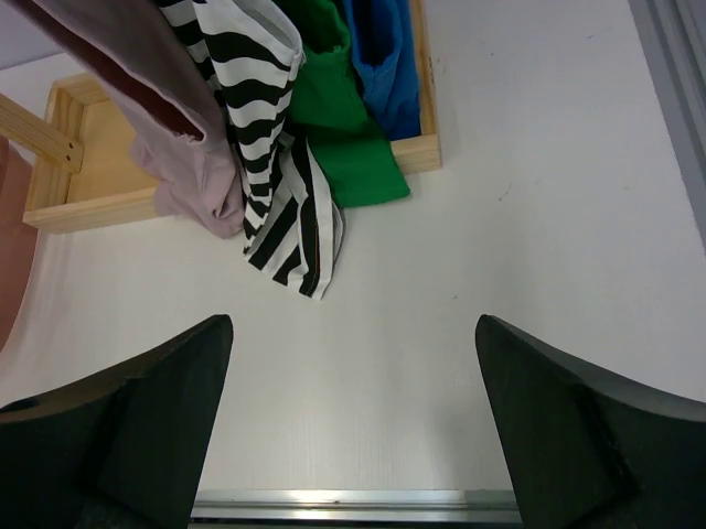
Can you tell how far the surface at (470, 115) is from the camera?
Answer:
Around 0.52 m.
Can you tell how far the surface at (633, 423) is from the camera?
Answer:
Around 0.07 m.
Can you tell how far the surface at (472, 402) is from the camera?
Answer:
Around 0.43 m.
